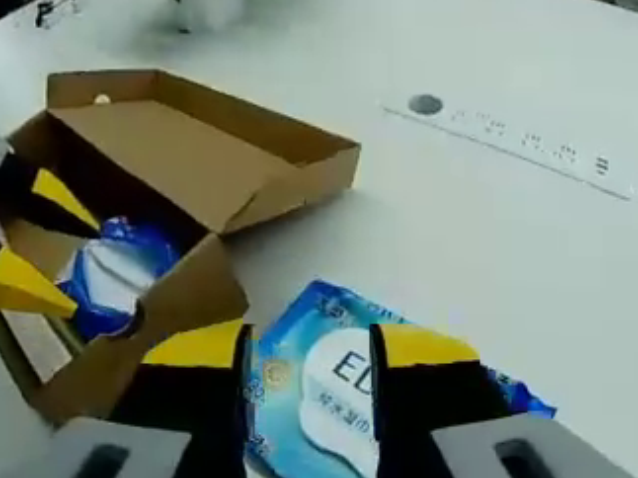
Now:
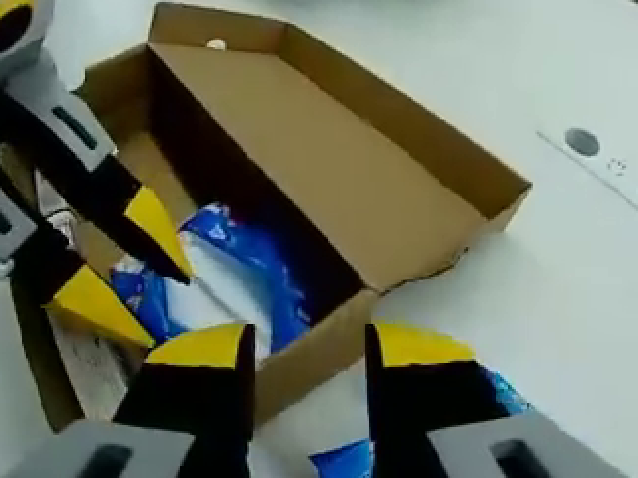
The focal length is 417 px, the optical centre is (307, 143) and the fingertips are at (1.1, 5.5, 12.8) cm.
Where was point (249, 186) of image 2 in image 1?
[136, 195]
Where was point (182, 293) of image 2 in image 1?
[97, 279]
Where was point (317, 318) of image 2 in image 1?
[176, 262]
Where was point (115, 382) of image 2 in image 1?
[58, 348]
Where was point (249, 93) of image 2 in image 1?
[132, 131]
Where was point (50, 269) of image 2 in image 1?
out of view
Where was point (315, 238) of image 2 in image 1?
[181, 216]
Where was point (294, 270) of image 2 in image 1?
[173, 244]
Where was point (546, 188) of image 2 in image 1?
[389, 148]
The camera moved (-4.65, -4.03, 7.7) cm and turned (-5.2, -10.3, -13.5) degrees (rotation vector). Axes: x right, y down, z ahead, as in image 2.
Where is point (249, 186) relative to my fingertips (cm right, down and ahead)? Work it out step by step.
Same point in image 1: (136, 195)
Lens distortion: small
Without the rotation = (136, 195) rotated by (5.2, 10.3, 13.5) degrees = (216, 125)
Disparity in y = 125 − 186 = -61 px
Pixels from centre = 125 − 143 = -18 px
Depth = (focal length × move down − pixels from centre × move ahead) / disparity = (417 × (-4.03) − (-18) × 7.7) / (-61) = (-1680.51 − (-138.6)) / (-61) = -1541.91 / (-61) = 25.3 cm
Right of the camera = (x − centre x) × depth / focal length = (249 − 307) × 25.3 / 417 = -3.5 cm
Down from the camera = (y − centre y) × depth / focal length = (186 − 143) × 25.3 / 417 = 2.6 cm
Offset = (right, down, depth) − fingertips = (-3.5, 2.6, 25.3) − (1.1, 5.5, 12.8) = (-4.6, -2.9, 12.5) cm
Between the fingers? no
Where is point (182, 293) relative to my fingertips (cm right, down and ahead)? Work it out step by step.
Same point in image 1: (97, 279)
Lens distortion: significant, but it mostly cancels in the depth
Without the rotation = (97, 279) rotated by (5.2, 10.3, 13.5) degrees = (168, 191)
Disparity in y = 191 − 293 = -102 px
Pixels from centre = 191 − 143 = 48 px
Depth = (focal length × move down − pixels from centre × move ahead) / disparity = (417 × (-4.03) − 48 × 7.7) / (-102) = (-1680.51 − 369.6) / (-102) = -2050.11 / (-102) = 20.1 cm
Right of the camera ≈ -6.5 cm
Down from the camera ≈ 7.9 cm
Offset = (right, down, depth) − fingertips = (-6.5, 7.9, 20.1) − (1.1, 5.5, 12.8) = (-7.6, 2.4, 7.3) cm
Between the fingers? no
